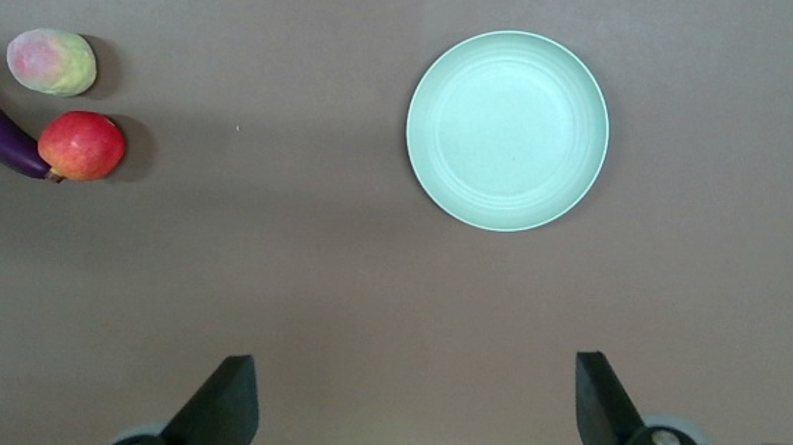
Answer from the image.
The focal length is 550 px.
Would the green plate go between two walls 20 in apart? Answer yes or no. Yes.
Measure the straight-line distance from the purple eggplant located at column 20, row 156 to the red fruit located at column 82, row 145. distance from the purple eggplant located at column 20, row 156 to the red fruit located at column 82, row 145 is roughly 4.5 in
